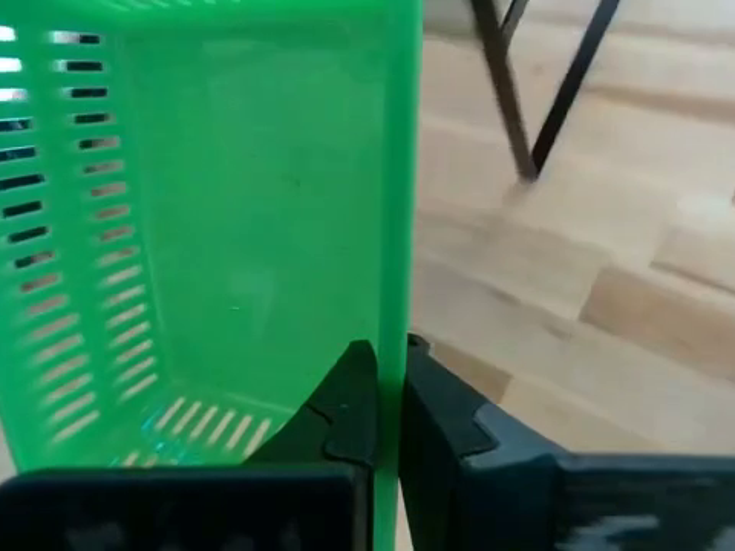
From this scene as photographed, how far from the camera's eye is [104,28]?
6.39 inches

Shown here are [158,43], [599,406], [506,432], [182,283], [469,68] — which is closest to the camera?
[506,432]

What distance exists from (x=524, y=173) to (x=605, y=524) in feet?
1.01

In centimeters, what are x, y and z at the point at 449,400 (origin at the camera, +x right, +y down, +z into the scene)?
(1.2, 1.9, 7.7)

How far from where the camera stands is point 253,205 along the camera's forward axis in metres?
0.17

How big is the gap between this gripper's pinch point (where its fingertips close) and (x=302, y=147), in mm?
85

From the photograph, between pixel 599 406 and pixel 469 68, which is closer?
pixel 599 406

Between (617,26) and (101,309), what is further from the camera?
(617,26)

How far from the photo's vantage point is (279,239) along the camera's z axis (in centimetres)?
17.4

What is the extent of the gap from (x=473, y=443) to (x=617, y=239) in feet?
0.89

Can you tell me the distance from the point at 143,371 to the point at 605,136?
0.953 ft

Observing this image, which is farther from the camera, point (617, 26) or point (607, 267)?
point (617, 26)

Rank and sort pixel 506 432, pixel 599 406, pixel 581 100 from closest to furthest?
pixel 506 432, pixel 599 406, pixel 581 100

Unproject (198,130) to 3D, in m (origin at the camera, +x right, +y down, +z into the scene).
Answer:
(-0.059, -0.050, 0.169)

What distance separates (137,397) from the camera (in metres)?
0.19

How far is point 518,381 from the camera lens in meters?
0.30

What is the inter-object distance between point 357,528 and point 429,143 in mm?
341

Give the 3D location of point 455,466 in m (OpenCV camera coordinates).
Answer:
(0.011, 0.024, 0.062)

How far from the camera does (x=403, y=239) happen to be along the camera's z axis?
79 millimetres

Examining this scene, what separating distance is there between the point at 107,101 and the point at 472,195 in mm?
232

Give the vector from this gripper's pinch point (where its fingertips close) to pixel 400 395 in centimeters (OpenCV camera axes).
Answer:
(0.2, 0.2, -2.4)

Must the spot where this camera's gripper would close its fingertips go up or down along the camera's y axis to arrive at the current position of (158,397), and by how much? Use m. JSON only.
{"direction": "down", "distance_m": 0.030}

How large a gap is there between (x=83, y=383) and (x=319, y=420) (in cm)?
13.8

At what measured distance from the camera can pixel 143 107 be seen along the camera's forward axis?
0.563 feet

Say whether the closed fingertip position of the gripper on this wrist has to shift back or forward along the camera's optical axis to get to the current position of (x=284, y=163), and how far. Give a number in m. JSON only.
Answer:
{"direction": "forward", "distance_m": 0.056}

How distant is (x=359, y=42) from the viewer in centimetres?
15.0

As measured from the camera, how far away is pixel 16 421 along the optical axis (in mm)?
148
